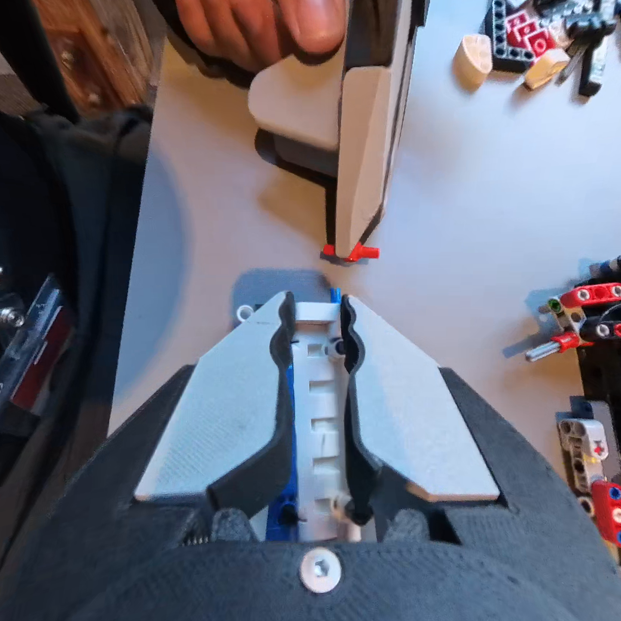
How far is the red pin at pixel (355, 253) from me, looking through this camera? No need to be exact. 15 centimetres.
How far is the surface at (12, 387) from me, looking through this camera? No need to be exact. 18 centimetres.
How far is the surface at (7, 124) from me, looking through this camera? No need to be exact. 23 centimetres.
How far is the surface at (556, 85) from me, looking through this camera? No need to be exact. 20 centimetres.
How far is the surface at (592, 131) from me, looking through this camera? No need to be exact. 20 centimetres.
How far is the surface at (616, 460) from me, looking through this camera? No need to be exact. 14 centimetres.
